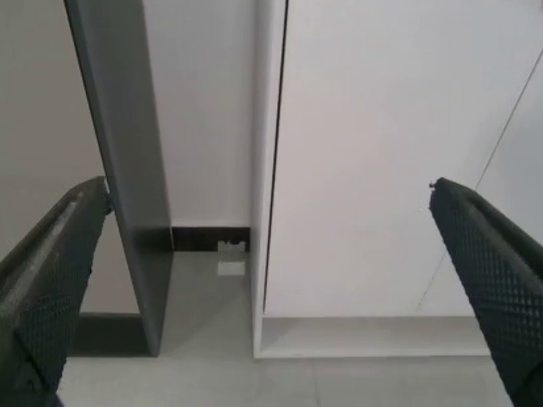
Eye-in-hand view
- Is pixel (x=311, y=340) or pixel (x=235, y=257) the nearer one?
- pixel (x=311, y=340)
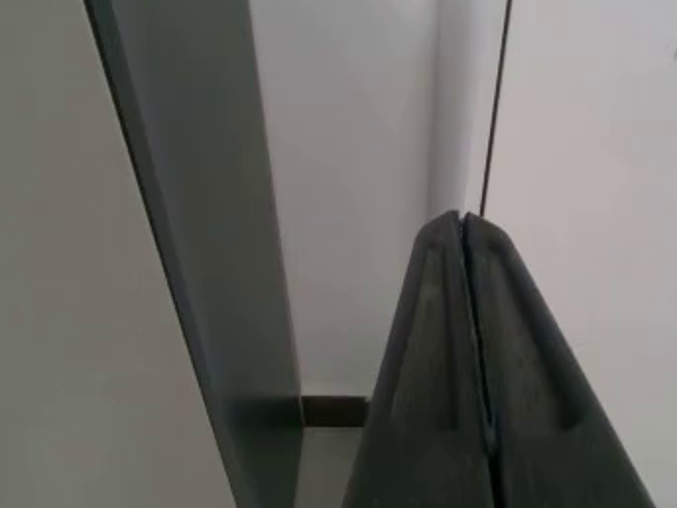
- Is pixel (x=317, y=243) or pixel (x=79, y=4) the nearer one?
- pixel (x=79, y=4)
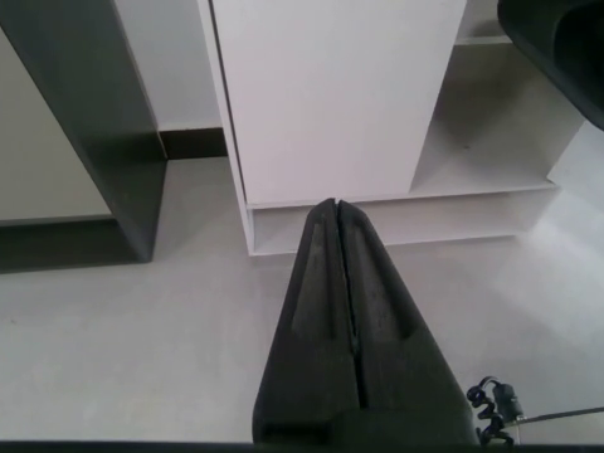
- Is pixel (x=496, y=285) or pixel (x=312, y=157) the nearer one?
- pixel (x=312, y=157)
